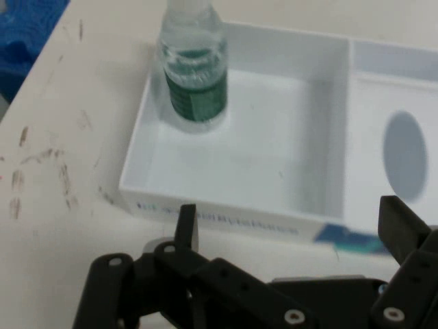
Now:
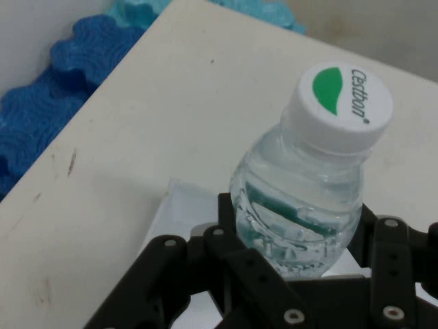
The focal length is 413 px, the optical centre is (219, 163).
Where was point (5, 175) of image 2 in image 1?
[24, 61]
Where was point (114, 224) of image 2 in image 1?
[126, 71]
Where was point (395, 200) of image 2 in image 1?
[341, 26]
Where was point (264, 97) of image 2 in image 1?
out of view
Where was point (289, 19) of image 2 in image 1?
out of view
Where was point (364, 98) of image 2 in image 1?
out of view
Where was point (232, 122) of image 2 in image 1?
out of view
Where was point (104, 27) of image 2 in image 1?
out of view
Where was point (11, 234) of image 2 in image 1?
[48, 86]
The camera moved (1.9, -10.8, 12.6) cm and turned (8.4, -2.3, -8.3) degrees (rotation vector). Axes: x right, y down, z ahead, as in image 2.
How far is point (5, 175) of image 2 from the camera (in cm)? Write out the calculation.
Match in image 1: (24, 61)
Lens distortion: small
Corrected for the turn = (24, 61) rotated by (-8.4, 2.3, 8.3) degrees = (61, 100)
Parallax in y = 100 - 175 = -75 px
Pixels from centre = 100 - 163 = -63 px
Depth = (focal length · move down - pixels from centre · move ahead) / parallax = (413 · (-10.8) - (-63) · 12.6) / (-75) = (-4460.4 - (-793.8)) / (-75) = -3666.6 / (-75) = 48.9 cm
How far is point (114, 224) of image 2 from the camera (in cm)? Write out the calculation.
Match in image 1: (126, 71)
Lens distortion: small
Corrected for the turn = (126, 71) rotated by (-8.4, 2.3, 8.3) degrees = (155, 122)
Parallax in y = 122 - 224 = -102 px
Pixels from centre = 122 - 163 = -41 px
Depth = (focal length · move down - pixels from centre · move ahead) / parallax = (413 · (-10.8) - (-41) · 12.6) / (-102) = (-4460.4 - (-516.6)) / (-102) = -3943.8 / (-102) = 38.7 cm
